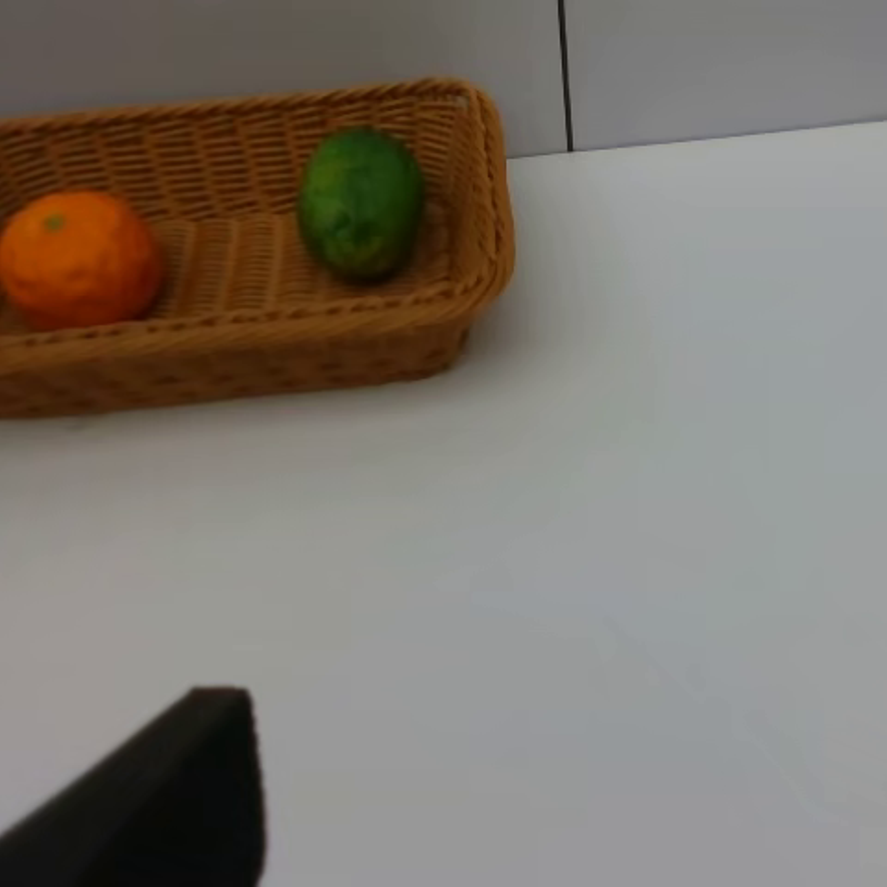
Measured at the fingertips, my distance to the green lime-like fruit located at (x=359, y=211) is 16.0 inches.
Right now, the orange located at (x=80, y=263) is 17.1 inches from the gripper tips.
The sideways correction needed to align the end effector with the tan basket located at (x=248, y=318) is 5.4 inches to the left.
